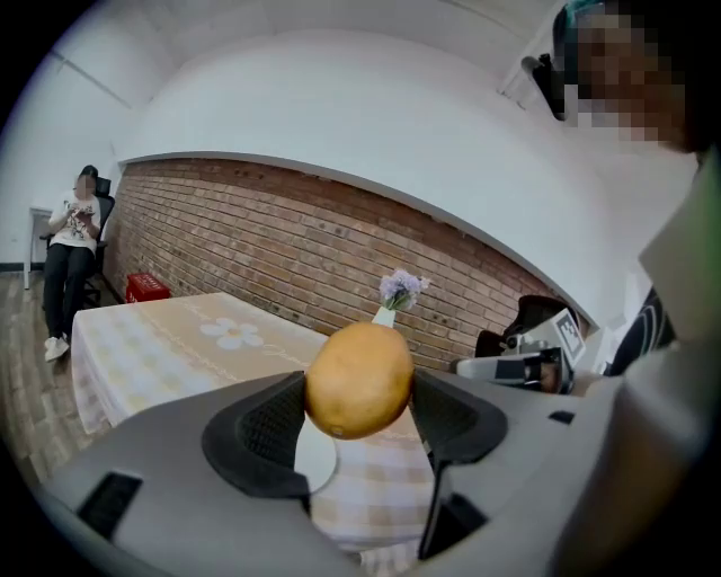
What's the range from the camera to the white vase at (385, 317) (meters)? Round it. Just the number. 0.51
